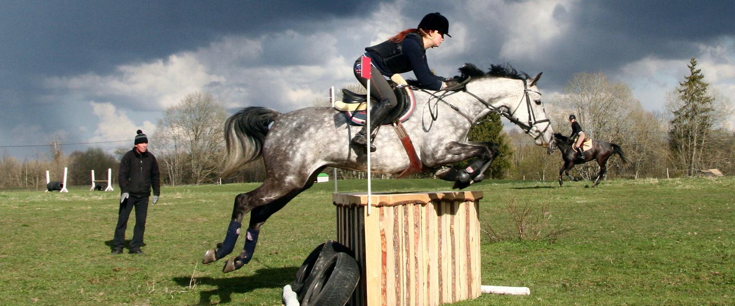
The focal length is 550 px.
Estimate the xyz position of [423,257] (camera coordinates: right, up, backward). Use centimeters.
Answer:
(51, -94, -490)

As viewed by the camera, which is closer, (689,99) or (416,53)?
(416,53)

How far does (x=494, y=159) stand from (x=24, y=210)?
17.4 meters

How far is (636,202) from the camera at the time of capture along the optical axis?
1577cm

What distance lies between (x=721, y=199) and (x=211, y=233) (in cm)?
1395

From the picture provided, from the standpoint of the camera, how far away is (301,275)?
5.30 m

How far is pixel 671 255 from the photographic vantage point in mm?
7105

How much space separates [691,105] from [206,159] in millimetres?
45495

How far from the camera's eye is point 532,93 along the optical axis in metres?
5.55

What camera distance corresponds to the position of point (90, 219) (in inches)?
566

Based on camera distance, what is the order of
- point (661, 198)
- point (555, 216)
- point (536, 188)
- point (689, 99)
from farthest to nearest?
point (689, 99)
point (536, 188)
point (661, 198)
point (555, 216)

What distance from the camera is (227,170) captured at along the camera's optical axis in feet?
18.6

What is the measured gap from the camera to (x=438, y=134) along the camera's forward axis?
16.4ft

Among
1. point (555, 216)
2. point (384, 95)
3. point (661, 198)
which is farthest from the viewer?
point (661, 198)

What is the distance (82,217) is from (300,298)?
1234cm

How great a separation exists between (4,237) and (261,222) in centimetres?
793

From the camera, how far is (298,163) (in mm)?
4977

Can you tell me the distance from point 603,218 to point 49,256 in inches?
428

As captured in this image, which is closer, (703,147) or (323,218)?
(323,218)

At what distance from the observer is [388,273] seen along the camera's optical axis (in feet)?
15.2

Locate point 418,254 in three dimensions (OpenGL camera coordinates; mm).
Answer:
(458, -907, -4852)

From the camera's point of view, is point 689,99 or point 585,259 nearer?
point 585,259

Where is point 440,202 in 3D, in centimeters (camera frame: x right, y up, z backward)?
(67, -46, -503)
